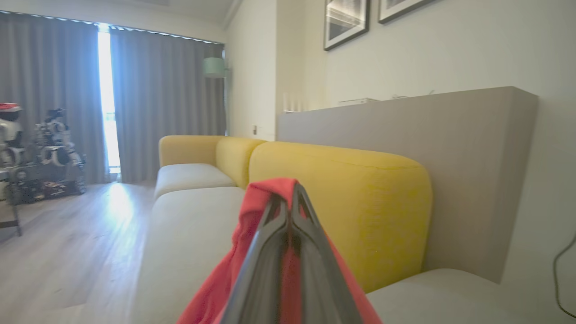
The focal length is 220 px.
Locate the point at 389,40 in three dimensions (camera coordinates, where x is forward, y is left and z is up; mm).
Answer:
(1196, -564, 733)

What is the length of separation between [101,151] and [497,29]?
12.816 feet

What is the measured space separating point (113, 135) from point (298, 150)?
3093 millimetres

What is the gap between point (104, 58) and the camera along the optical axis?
275.2cm

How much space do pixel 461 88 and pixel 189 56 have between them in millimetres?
3479

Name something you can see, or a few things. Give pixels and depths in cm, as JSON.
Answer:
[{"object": "wood floor", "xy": [112, 197], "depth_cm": 233.5}]

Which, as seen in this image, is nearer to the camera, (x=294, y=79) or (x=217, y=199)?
(x=217, y=199)

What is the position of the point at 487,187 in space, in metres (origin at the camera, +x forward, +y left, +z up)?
(0.631, -0.593, -0.047)

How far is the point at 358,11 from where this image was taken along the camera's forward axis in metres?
1.342

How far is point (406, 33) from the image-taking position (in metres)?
1.103

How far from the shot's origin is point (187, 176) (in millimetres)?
1808

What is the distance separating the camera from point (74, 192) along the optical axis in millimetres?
2368

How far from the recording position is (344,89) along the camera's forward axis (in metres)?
1.527

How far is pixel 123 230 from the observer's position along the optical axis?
1.594m

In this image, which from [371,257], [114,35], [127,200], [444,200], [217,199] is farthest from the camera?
[114,35]

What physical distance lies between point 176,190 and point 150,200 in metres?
1.068

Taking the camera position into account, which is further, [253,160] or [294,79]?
[294,79]

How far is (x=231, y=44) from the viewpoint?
306.1 cm
